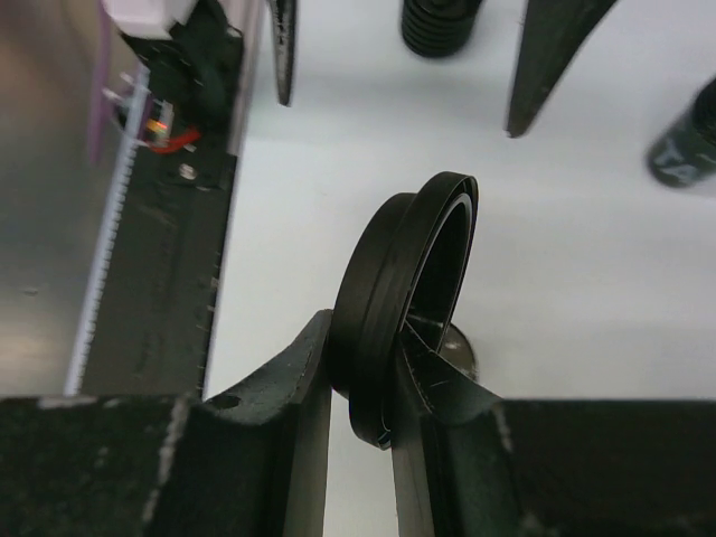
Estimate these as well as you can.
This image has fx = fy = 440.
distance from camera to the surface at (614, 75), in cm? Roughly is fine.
53 centimetres
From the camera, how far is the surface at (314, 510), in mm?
83 millimetres
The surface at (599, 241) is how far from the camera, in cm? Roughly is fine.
47 centimetres
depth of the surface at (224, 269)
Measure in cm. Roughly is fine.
46 centimetres
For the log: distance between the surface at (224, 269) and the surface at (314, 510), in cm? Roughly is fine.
40 centimetres
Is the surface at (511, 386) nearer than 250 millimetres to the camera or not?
Nope
